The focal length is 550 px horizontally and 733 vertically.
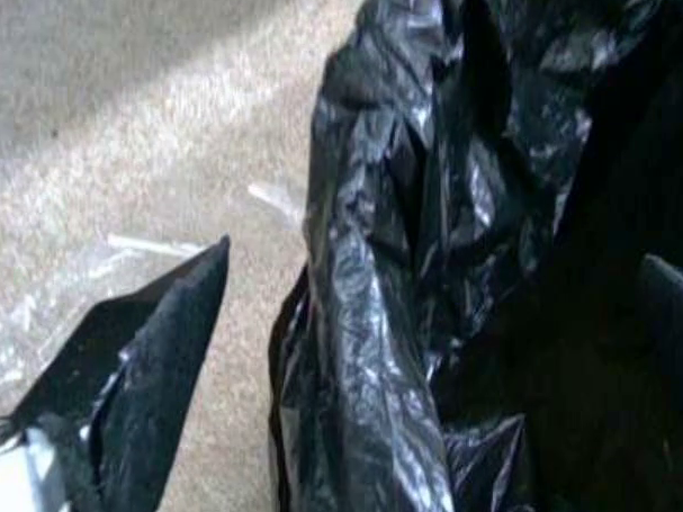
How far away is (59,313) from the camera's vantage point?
373 mm

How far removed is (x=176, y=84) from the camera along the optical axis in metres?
0.443

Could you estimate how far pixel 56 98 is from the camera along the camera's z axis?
43.3cm

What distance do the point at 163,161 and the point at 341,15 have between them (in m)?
0.186

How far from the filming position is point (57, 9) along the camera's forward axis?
18.26 inches

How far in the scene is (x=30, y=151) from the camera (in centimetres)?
41.6

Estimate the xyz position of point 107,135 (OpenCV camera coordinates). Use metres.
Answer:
(-0.171, -0.066, 0.424)

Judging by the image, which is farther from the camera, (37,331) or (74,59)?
(74,59)

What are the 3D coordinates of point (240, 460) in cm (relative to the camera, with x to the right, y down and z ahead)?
(-6.2, 9.6, 34.7)

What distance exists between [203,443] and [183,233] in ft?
0.375

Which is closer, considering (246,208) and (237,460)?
(237,460)

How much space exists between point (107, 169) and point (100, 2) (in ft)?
0.403

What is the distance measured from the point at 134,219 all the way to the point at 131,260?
0.079 ft

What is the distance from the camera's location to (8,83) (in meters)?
0.436

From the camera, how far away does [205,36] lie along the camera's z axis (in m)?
0.462

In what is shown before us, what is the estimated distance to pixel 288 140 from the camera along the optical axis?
1.439 feet

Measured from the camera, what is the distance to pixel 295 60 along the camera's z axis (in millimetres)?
468

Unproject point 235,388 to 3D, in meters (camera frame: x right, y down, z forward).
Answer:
(-0.068, 0.065, 0.363)

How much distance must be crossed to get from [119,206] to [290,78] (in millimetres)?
152

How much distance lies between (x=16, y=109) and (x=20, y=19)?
0.219 feet
